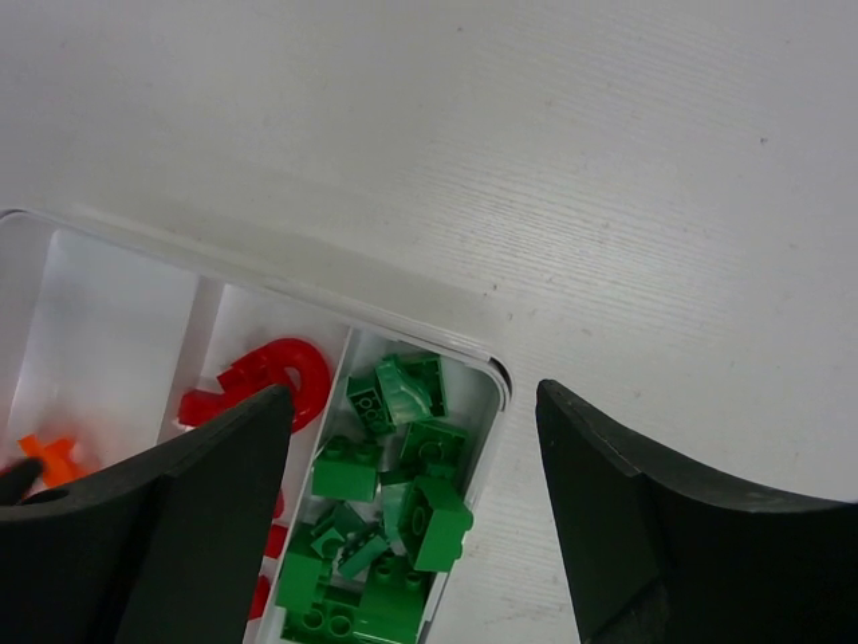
fingertips → the small green plastic bricks at (402, 497): 134 mm.
